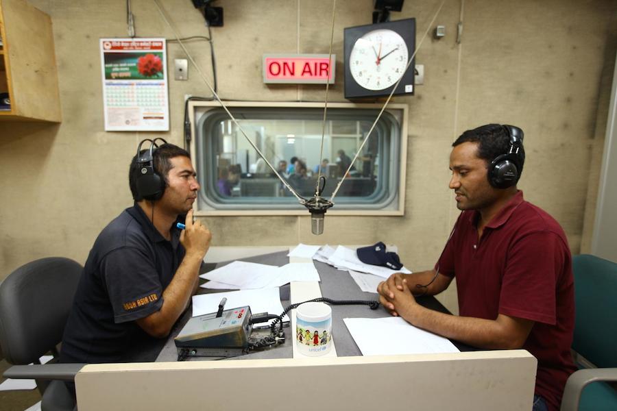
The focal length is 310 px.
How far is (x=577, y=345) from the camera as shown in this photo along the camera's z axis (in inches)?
47.8

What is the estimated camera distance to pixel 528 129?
205 cm

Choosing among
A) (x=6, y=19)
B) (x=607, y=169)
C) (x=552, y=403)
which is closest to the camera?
(x=552, y=403)

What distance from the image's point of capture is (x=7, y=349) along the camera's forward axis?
3.41 feet

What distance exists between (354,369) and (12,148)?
7.96 ft

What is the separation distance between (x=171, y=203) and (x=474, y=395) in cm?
112

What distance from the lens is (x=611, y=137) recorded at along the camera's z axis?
6.16ft

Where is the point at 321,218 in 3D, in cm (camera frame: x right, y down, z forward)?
(5, 5, 120)

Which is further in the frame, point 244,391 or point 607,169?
point 607,169

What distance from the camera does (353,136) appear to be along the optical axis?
213 cm

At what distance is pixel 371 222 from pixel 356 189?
261 mm

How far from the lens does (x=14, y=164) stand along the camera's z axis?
6.34 ft

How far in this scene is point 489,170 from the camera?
106 centimetres

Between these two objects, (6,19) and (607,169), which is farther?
(607,169)

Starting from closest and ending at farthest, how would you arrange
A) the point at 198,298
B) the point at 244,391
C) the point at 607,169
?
1. the point at 244,391
2. the point at 198,298
3. the point at 607,169

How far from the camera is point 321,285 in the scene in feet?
4.34

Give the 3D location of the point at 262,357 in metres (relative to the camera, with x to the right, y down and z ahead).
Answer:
(-0.13, 0.41, 0.84)

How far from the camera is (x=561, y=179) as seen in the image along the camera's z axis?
2098 millimetres

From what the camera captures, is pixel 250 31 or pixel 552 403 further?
pixel 250 31

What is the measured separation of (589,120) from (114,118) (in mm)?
3072

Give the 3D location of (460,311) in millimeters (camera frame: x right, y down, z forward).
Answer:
(617, 430, 1255)

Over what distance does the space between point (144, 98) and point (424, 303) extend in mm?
1942

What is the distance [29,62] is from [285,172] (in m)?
1.55
